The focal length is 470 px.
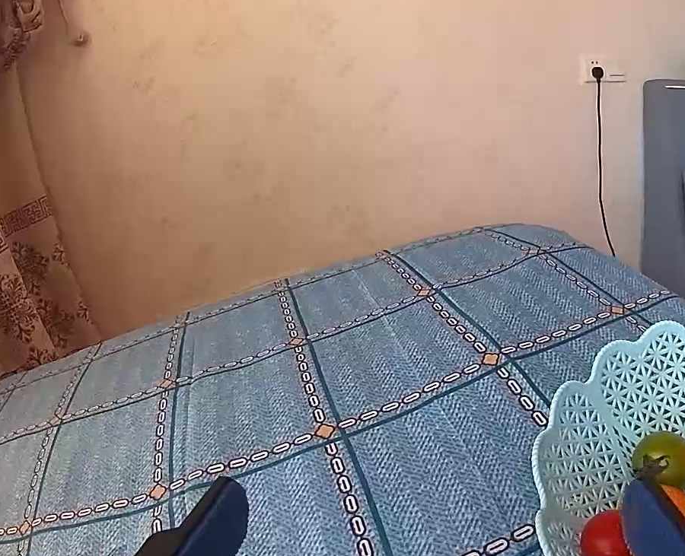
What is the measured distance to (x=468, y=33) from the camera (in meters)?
1.066

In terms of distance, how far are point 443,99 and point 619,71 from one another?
0.600 m

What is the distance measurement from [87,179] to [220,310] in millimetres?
749

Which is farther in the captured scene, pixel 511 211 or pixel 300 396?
pixel 511 211

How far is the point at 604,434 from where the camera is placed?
202mm

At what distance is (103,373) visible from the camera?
44.3cm

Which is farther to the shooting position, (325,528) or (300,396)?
(300,396)

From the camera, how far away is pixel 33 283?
93.9 cm

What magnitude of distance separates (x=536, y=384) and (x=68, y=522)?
343mm

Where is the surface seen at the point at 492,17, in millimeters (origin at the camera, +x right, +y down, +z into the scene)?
(354, -705, 1059)

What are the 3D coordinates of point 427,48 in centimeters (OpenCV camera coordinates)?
(18.5, -58.4, 106.5)

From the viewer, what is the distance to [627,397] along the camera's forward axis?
0.212 m

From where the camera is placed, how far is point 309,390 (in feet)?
1.108

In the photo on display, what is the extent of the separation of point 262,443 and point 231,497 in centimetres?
21.2

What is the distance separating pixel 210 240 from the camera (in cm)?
112.8

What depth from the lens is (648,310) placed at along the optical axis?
327 millimetres

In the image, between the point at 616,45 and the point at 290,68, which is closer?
the point at 290,68
